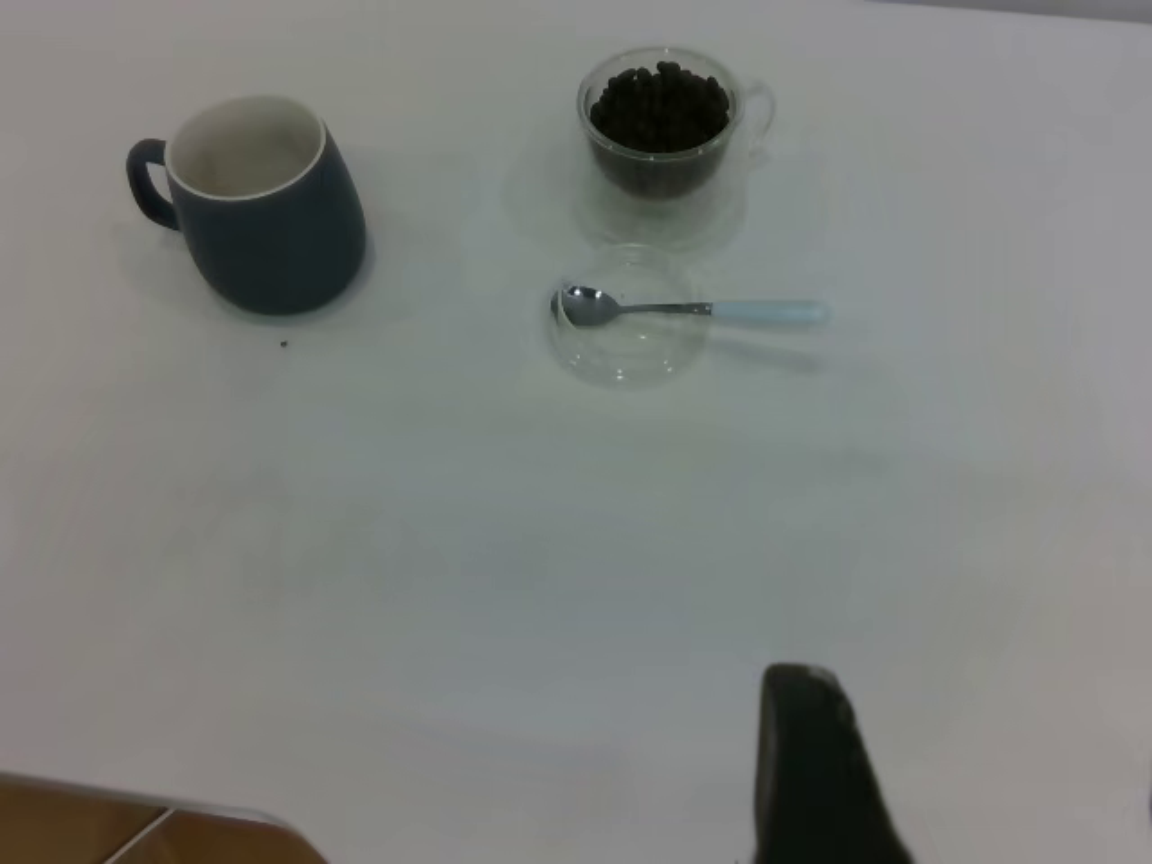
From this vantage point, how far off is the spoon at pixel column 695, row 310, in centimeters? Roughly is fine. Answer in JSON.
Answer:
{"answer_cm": 60}
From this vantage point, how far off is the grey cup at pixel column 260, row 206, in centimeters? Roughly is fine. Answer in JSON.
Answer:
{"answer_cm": 53}
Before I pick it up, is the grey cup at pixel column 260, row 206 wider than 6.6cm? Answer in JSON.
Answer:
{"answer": true}
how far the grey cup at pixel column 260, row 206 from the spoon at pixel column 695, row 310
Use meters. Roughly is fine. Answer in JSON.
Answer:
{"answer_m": 0.23}
